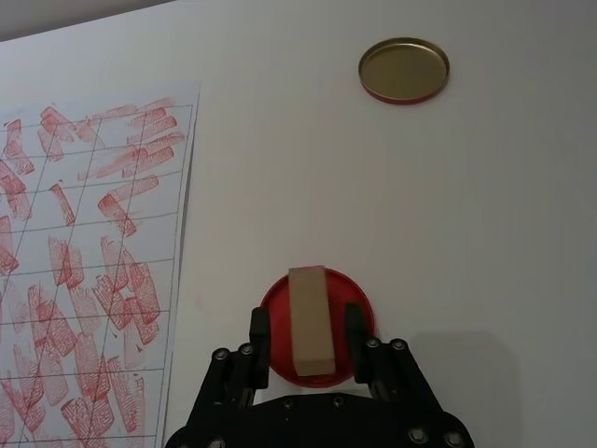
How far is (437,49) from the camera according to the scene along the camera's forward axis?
28.2 centimetres

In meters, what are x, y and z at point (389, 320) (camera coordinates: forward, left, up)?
(0.206, -0.052, -0.054)

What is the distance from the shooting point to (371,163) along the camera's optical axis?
0.832 ft

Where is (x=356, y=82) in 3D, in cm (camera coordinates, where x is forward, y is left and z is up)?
(28.6, -4.7, 11.0)

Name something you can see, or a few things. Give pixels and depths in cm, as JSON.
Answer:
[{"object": "stamp", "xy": [310, 319], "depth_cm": 16.0}]

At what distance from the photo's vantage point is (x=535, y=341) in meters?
0.19

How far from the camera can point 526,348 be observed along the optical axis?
0.624ft

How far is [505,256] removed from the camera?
21.4 cm

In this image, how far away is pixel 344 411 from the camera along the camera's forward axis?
0.361ft

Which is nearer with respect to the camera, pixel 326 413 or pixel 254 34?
pixel 326 413

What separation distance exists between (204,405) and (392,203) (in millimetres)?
166

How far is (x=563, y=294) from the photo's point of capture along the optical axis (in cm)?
20.0

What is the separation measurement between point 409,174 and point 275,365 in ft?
0.49

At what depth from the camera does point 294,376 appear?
0.18 m

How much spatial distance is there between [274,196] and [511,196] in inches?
5.99

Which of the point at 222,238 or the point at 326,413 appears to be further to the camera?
the point at 222,238

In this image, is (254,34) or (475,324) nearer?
(475,324)

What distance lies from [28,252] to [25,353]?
70mm
